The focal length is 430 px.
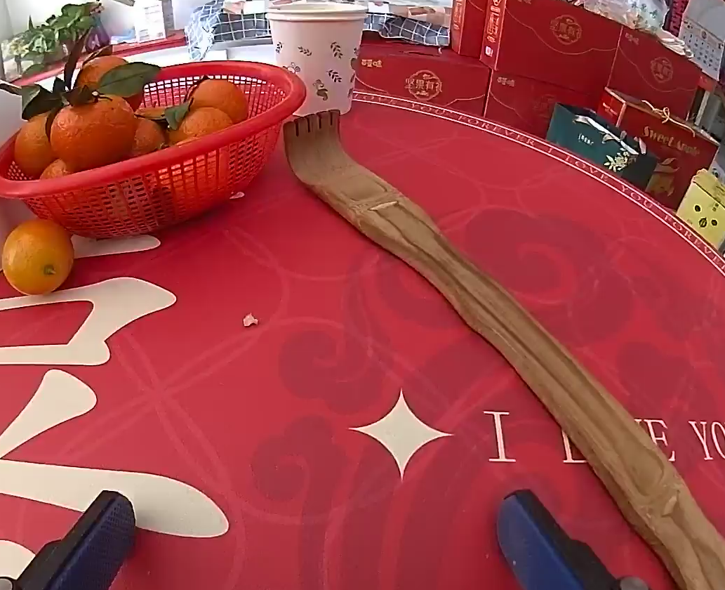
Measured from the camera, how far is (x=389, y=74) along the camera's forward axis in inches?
45.46

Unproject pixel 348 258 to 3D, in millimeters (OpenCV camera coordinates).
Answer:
(-6, -15, 182)

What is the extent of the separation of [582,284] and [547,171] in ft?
0.405

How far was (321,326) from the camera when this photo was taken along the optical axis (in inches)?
6.05

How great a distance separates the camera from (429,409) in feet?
0.436

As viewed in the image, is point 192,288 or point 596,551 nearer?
point 596,551

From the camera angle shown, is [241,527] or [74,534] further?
[241,527]

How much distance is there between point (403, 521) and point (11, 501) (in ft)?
0.410

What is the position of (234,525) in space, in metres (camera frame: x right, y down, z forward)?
(-0.034, 0.061, 0.100)

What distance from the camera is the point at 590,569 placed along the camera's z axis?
0.216ft

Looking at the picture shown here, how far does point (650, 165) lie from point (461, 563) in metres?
1.228

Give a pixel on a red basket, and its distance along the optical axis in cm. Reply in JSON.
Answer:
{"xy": [157, 175], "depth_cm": 15.1}

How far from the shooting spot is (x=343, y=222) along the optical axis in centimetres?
20.1

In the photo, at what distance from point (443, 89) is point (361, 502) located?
1.300 metres

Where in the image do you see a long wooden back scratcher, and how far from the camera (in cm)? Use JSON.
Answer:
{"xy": [466, 288], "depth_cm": 16.4}

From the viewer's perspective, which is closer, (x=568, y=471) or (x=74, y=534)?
(x=74, y=534)

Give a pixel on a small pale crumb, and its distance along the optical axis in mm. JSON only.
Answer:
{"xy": [250, 319], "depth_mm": 153}

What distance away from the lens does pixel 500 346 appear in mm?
151

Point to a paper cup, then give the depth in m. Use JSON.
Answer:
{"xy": [318, 60], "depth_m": 0.266}

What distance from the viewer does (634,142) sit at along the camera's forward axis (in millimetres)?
983

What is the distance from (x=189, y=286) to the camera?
0.539ft
